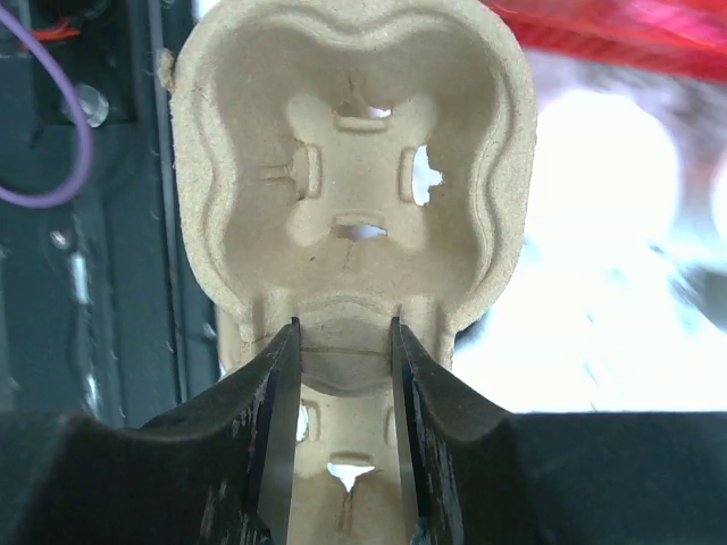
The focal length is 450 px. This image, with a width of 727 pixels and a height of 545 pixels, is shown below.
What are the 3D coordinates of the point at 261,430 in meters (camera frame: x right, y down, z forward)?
(-0.021, 0.031, 0.088)

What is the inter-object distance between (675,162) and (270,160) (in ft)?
1.13

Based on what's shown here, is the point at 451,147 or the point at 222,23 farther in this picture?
the point at 451,147

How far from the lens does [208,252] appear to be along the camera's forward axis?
0.14m

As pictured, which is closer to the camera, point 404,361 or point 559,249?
point 404,361

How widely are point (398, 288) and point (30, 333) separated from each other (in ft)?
1.09

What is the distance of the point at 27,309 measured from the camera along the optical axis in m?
0.34

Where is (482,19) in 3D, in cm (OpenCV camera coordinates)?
(3.1, -6.9, 11.9)

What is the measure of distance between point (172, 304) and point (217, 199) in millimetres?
239

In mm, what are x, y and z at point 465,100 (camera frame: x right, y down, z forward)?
(31, -55, 141)

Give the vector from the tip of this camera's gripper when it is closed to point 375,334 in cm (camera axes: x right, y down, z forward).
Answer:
(0.9, 0.0, 0.1)

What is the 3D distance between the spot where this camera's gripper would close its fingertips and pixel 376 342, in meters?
0.01

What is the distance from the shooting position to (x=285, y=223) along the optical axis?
0.17 meters

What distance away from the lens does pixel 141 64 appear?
1.085 feet

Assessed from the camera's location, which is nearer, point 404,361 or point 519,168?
point 404,361

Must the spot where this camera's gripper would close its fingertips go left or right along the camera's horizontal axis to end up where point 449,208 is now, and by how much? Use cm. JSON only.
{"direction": "right", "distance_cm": 3.4}

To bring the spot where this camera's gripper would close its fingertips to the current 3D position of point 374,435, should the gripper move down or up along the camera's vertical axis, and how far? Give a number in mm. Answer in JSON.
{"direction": "down", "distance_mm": 54}

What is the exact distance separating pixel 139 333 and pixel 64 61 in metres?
0.21

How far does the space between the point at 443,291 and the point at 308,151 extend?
0.07m

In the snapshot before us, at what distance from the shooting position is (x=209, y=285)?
0.14 meters

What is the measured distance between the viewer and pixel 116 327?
0.34m

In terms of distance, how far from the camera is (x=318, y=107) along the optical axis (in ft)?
0.54

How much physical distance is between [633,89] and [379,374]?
33.6cm

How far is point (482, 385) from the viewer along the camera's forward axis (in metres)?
0.36

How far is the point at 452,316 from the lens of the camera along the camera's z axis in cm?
14.2

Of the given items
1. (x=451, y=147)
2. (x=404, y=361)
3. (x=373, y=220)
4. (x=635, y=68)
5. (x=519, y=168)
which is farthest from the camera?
(x=635, y=68)

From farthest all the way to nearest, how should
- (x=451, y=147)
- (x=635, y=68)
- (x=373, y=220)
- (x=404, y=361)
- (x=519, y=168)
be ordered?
1. (x=635, y=68)
2. (x=373, y=220)
3. (x=451, y=147)
4. (x=519, y=168)
5. (x=404, y=361)
